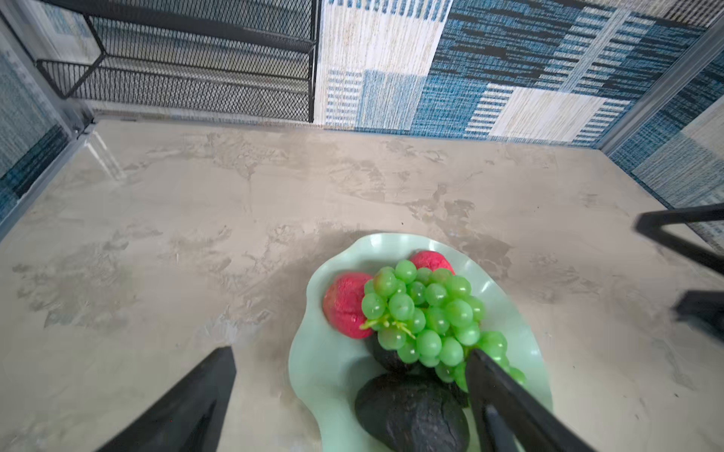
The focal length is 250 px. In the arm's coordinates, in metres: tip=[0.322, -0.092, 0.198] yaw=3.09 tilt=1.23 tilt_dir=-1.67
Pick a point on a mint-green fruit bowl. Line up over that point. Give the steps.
Mint-green fruit bowl: at (333, 364)
Spot straight below the gripper: (322, 417)
Offset right in the picture ≈ 0.011 m
Offset up in the picture ≈ 0.043 m
Picture right, in the arm's axes = (cos(yaw), sin(yaw)) = (cos(3.09), sin(3.09)) = (-0.999, 0.052)
Picture up, in the arm's axes = (-sin(yaw), cos(yaw)) = (-0.052, -0.999)
Move = offset right × picture right + offset up × picture up = 0.011 × (-0.999, 0.052) + 0.043 × (-0.052, -0.999) = (-0.013, -0.042) m
Target = tip + move = (0.322, -0.092) + (-0.013, -0.042) = (0.309, -0.134) m
Length of the move = √((-0.013)² + (-0.042)²) = 0.044 m
Lined up to begin with (within 0.02 m)? 0.044 ≥ 0.02, so no
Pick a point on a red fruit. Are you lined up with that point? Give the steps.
Red fruit: at (345, 292)
Spot straight below the gripper: (322, 417)
Offset right in the picture ≈ 0.016 m
Offset up in the picture ≈ 0.086 m
Picture right, in the arm's axes = (cos(yaw), sin(yaw)) = (cos(3.09), sin(3.09)) = (-0.999, 0.052)
Picture up, in the arm's axes = (-sin(yaw), cos(yaw)) = (-0.052, -0.999)
Move = offset right × picture right + offset up × picture up = 0.016 × (-0.999, 0.052) + 0.086 × (-0.052, -0.999) = (-0.020, -0.085) m
Target = tip + move = (0.322, -0.092) + (-0.020, -0.085) = (0.302, -0.177) m
Length of the move = √((-0.020)² + (-0.085)²) = 0.087 m
Lined up (within 0.02 m)? 0.087 ≥ 0.02, so no
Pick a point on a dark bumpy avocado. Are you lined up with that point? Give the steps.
Dark bumpy avocado: at (408, 411)
Spot straight below the gripper: (322, 417)
Offset right in the picture ≈ 0.069 m
Offset up in the picture ≈ 0.006 m
Picture right, in the arm's axes = (cos(yaw), sin(yaw)) = (cos(3.09), sin(3.09)) = (-0.999, 0.052)
Picture up, in the arm's axes = (-sin(yaw), cos(yaw)) = (-0.052, -0.999)
Move = offset right × picture right + offset up × picture up = 0.069 × (-0.999, 0.052) + 0.006 × (-0.052, -0.999) = (-0.069, -0.002) m
Target = tip + move = (0.322, -0.092) + (-0.069, -0.002) = (0.253, -0.094) m
Length of the move = √((-0.069)² + (-0.002)²) = 0.069 m
Lined up (within 0.02 m)? 0.069 ≥ 0.02, so no
